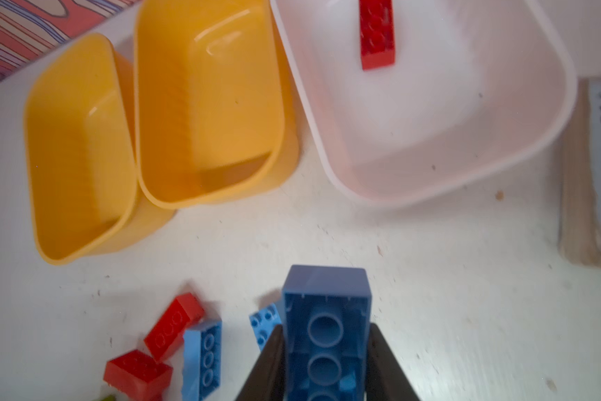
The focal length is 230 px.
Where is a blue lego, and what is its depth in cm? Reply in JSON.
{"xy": [325, 293], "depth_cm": 7.8}
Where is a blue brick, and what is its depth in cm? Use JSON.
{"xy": [202, 337], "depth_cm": 24.3}
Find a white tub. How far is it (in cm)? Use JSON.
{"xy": [421, 125], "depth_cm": 22.0}
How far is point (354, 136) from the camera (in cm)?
23.5
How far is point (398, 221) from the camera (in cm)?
21.9
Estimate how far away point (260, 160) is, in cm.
26.4
